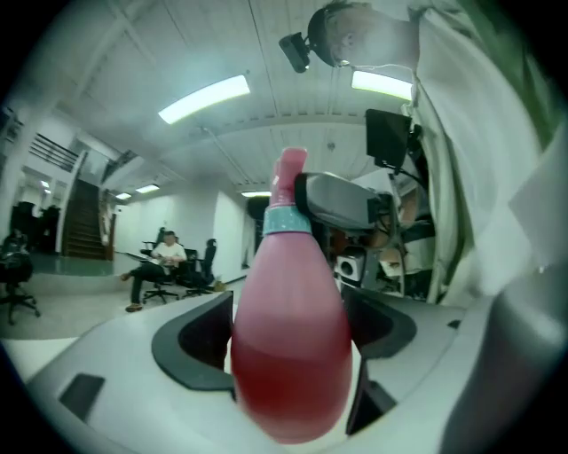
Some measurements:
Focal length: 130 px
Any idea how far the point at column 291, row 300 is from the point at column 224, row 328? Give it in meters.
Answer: About 0.061 meters.
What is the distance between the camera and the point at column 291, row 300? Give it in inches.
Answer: About 3.2 inches.
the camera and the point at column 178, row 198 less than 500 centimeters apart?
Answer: yep
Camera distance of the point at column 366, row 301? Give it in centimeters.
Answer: Depth: 7.6 centimeters.
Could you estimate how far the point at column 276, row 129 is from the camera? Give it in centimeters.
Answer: The point at column 276, row 129 sits about 182.3 centimeters away.
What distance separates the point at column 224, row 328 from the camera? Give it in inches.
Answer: Estimated at 3.3 inches.
